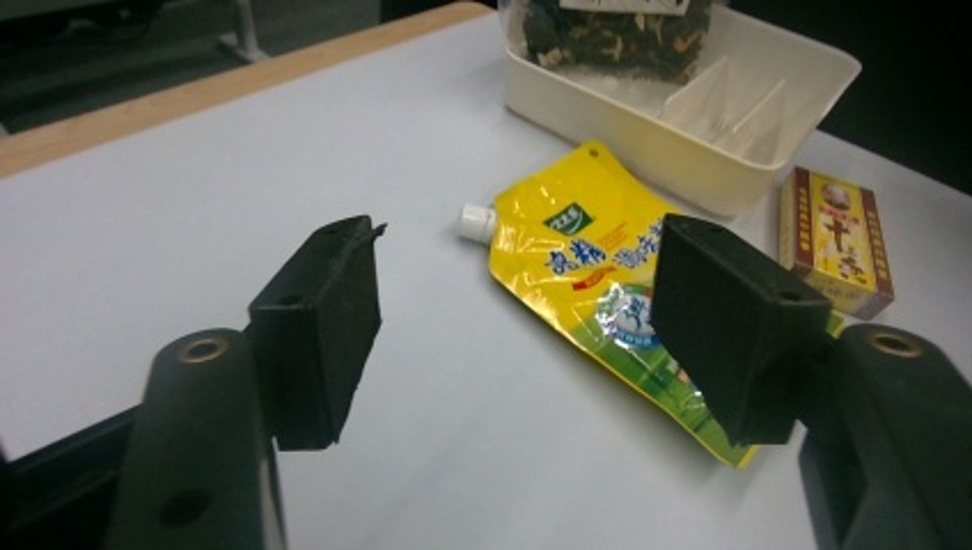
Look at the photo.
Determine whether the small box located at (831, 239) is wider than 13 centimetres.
No.
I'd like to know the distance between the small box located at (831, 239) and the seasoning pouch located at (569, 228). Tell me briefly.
The distance is about 17.4 centimetres.
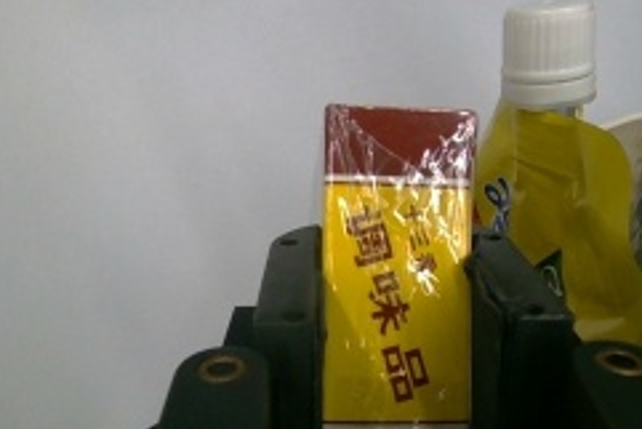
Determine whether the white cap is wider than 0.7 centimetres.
Yes.
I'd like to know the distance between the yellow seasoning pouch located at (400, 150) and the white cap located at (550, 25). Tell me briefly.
The distance is about 5.4 centimetres.
